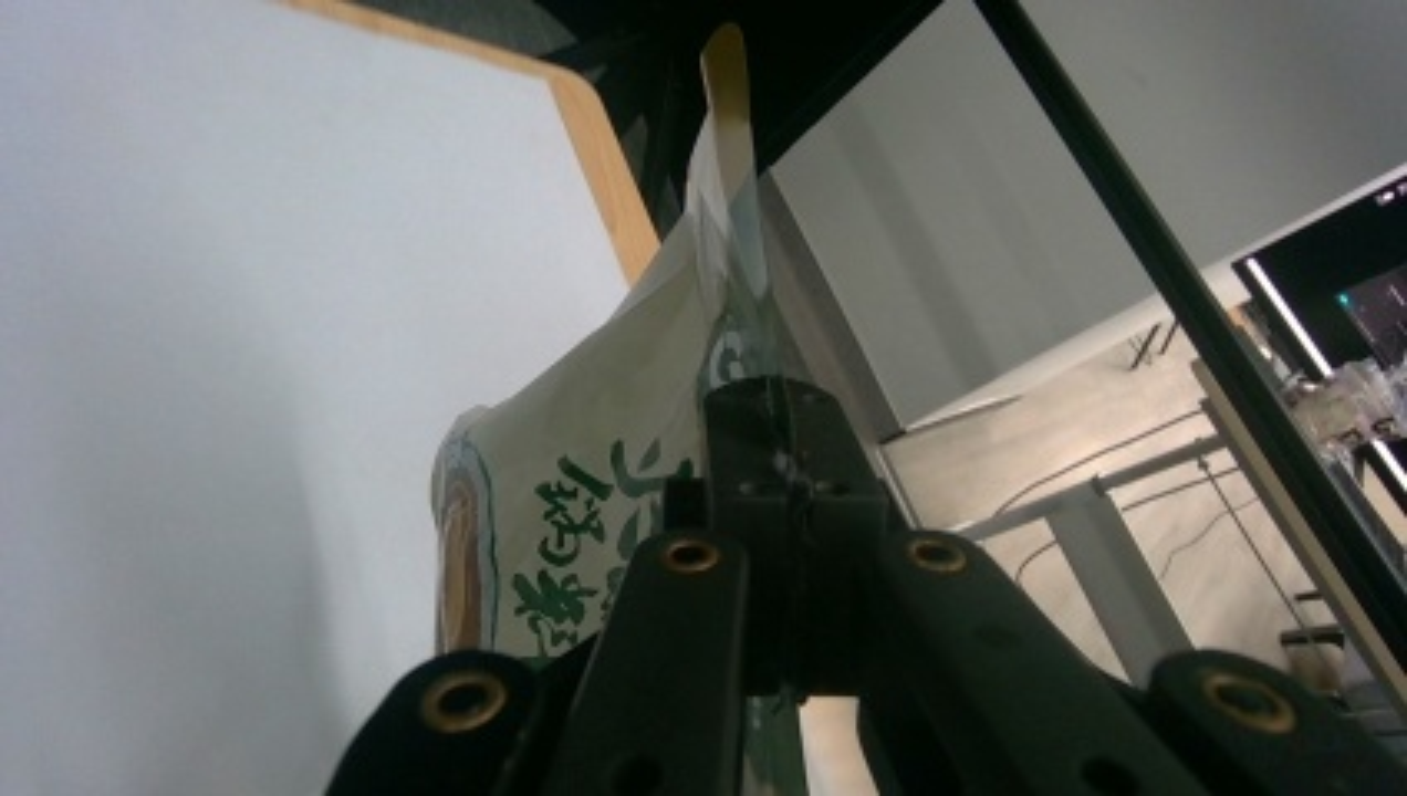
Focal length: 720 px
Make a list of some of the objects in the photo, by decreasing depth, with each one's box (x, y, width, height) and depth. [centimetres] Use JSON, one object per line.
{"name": "black monitor", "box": [1231, 166, 176, 345], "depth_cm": 116.7}
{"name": "black metal frame", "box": [976, 0, 431, 667], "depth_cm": 67.3}

